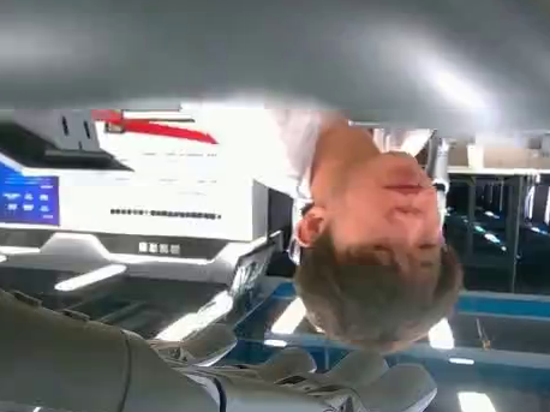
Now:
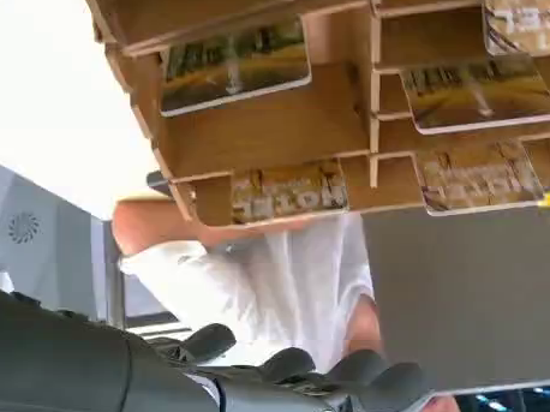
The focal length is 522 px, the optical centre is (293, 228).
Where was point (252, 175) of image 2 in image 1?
out of view
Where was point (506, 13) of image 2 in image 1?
out of view
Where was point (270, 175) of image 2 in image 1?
out of view
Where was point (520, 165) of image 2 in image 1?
out of view
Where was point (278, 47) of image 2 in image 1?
out of view
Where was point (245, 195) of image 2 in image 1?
out of view
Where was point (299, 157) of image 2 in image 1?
out of view
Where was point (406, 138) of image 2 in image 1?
out of view
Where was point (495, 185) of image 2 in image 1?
out of view
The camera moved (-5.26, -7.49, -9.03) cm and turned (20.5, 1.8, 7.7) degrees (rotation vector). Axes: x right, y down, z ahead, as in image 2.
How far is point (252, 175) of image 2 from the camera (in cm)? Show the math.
Match in image 1: out of view, so can't triangulate
Depth by eye: about 25.9 cm
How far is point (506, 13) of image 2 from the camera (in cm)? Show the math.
Match in image 1: out of view, so can't triangulate
Depth by eye: about 19.2 cm
